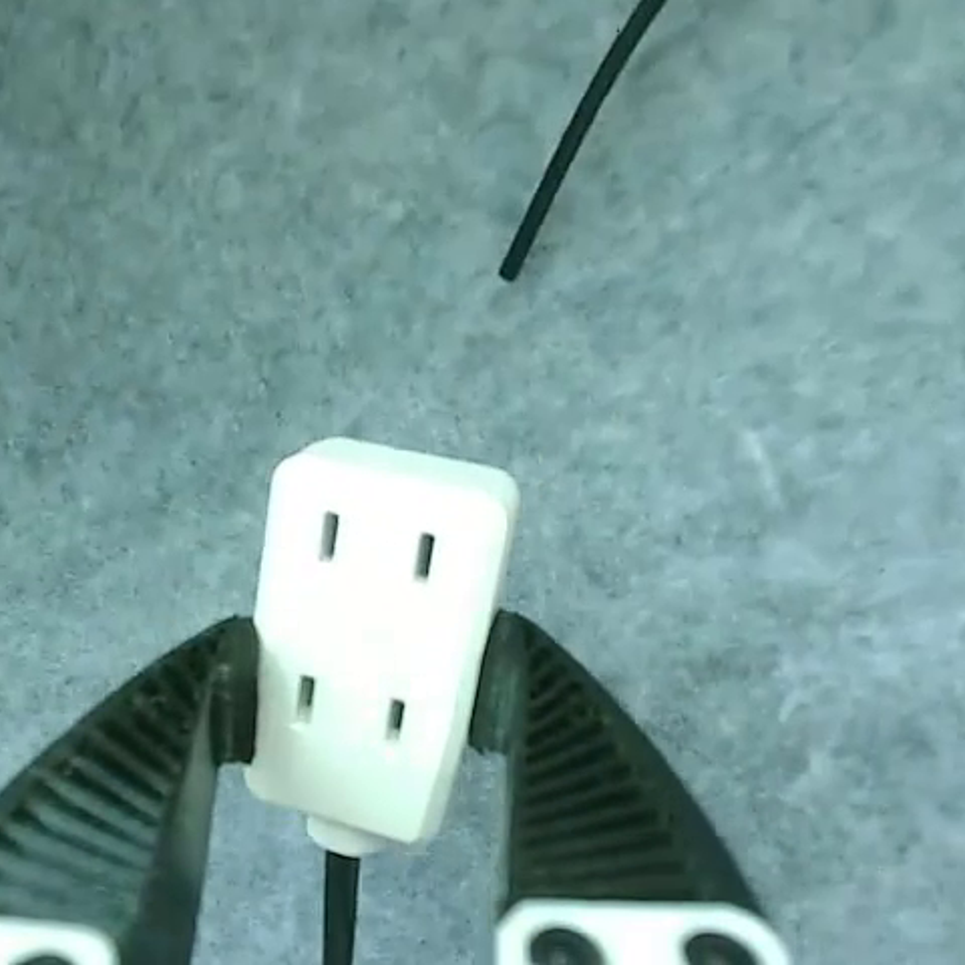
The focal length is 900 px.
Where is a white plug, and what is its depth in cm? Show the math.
Location: (384, 547)
Edges: (258, 629), (477, 672)
Span in the image = √((477 − 258)² + (672 − 629)²) = 223 px
True span ≈ 3.0 cm
Depth = focal length × true span ÷ span in the image = 900 × 3.0 ÷ 223 = 12.1 cm
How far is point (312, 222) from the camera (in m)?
0.18
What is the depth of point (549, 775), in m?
0.10
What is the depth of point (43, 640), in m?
0.22
